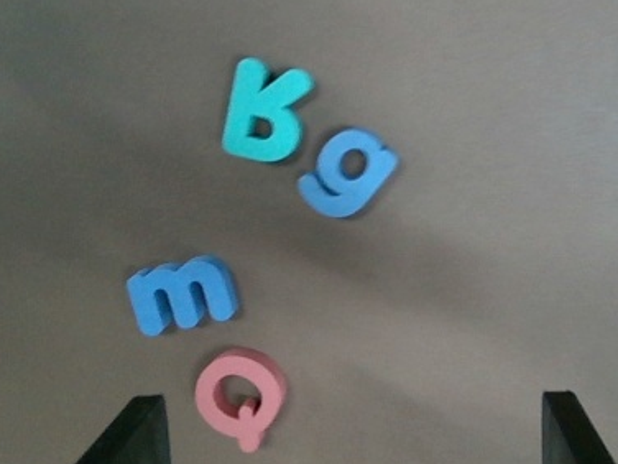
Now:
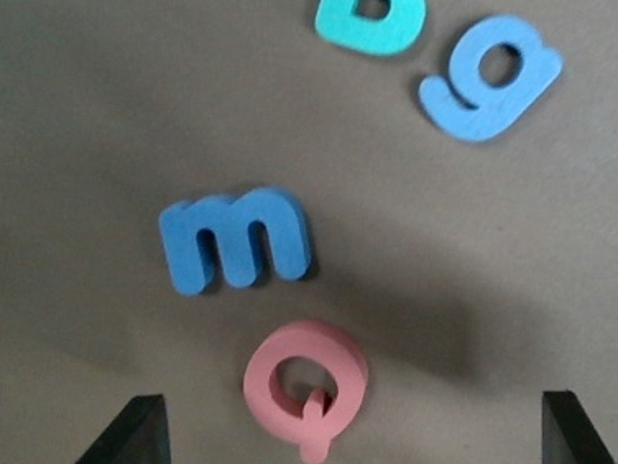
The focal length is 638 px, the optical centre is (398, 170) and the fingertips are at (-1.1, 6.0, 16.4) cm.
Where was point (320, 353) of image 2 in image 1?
[248, 372]
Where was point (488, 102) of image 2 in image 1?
[347, 190]
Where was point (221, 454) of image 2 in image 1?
[184, 449]
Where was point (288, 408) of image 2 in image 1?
[228, 412]
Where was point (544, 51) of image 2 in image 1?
[382, 153]
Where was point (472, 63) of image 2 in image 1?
[333, 164]
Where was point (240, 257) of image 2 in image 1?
[186, 307]
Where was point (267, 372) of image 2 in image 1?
[211, 387]
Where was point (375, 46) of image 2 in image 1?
[265, 156]
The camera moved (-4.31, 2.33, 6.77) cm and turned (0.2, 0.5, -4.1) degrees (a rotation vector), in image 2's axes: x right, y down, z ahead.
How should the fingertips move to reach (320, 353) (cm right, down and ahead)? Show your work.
Match in image 1: (248, 372)
Lens distortion: small
With the camera's turn undone = (248, 372) rotated by (-0.2, -0.5, 4.1) degrees = (228, 363)
Disparity in x = 228 - 320 = -92 px
Pixels from centre = 228 - 398 = -170 px
Depth = (focal length * move right - pixels from centre * move ahead) / disparity = (638 * (-4.31) - (-170) * 6.77) / (-92) = (-2749.78 - (-1150.9)) / (-92) = -1598.88 / (-92) = 17.4 cm
Right of the camera = (x - centre x) * depth / focal length = (320 - 398) * 17.4 / 638 = -2.1 cm
Down from the camera = (y - centre y) * depth / focal length = (353 - 170) * 17.4 / 638 = 5.0 cm
Offset = (right, down, depth) - fingertips = (-2.1, 5.0, 17.4) - (-1.1, 6.0, 16.4) = (-1.0, -1.0, 1.0) cm
Is that point where the fingertips would close? maybe
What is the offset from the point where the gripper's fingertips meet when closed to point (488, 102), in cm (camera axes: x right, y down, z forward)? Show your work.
Match in image 1: (347, 190)
Lens distortion: small
With the camera's turn undone = (347, 190) rotated by (-0.2, -0.5, 4.1) degrees = (340, 188)
Disparity in x = 340 - 488 = -148 px
Pixels from centre = 340 - 398 = -58 px
Depth = (focal length * move right - pixels from centre * move ahead) / disparity = (638 * (-4.31) - (-58) * 6.77) / (-148) = (-2749.78 - (-392.66)) / (-148) = -2357.12 / (-148) = 15.9 cm
Right of the camera = (x - centre x) * depth / focal length = (488 - 398) * 15.9 / 638 = 2.2 cm
Down from the camera = (y - centre y) * depth / focal length = (102 - 170) * 15.9 / 638 = -1.7 cm
Offset = (right, down, depth) - fingertips = (2.2, -1.7, 15.9) - (-1.1, 6.0, 16.4) = (3.3, -7.7, -0.5) cm
Is that point where the fingertips would close? no
